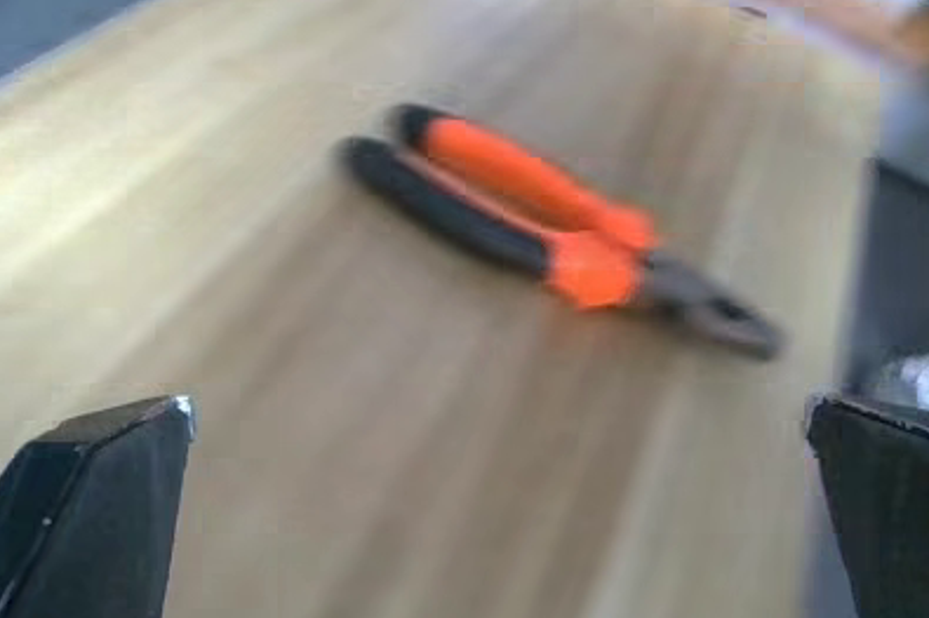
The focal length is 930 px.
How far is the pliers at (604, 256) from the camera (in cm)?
32.7
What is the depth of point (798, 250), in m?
0.368
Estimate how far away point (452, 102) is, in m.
0.371
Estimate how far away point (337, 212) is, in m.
0.310
